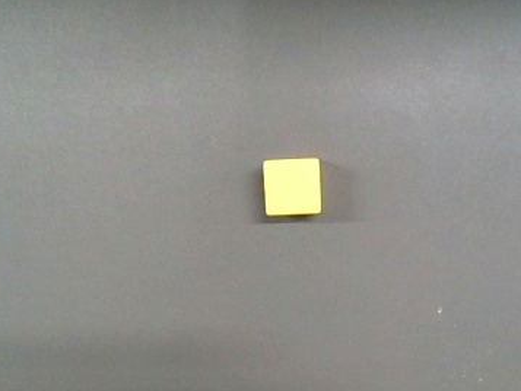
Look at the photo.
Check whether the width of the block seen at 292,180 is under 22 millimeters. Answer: No.
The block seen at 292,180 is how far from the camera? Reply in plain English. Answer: As far as I can tell, the block seen at 292,180 is 505 millimeters from the camera.
